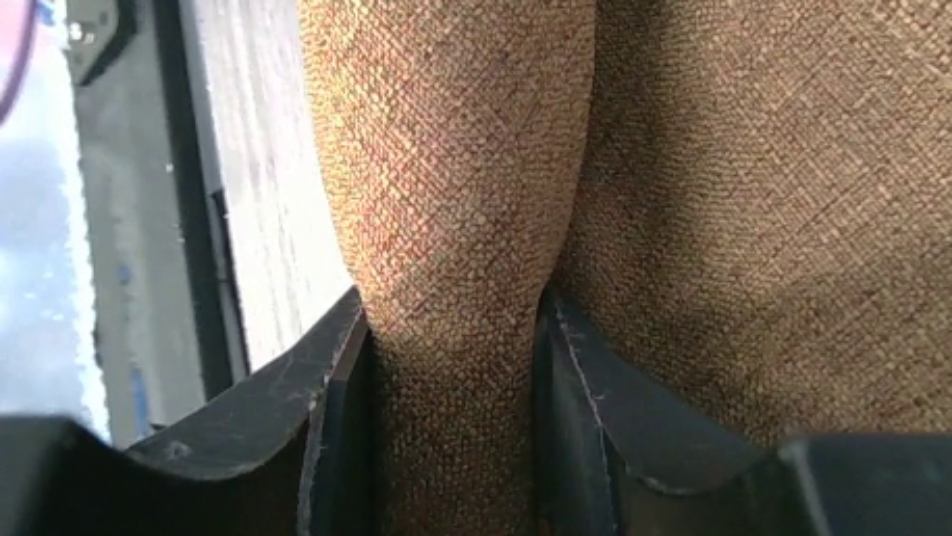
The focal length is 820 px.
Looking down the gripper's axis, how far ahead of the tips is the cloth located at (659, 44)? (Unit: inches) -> ~1.0 inches
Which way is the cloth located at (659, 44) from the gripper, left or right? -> right
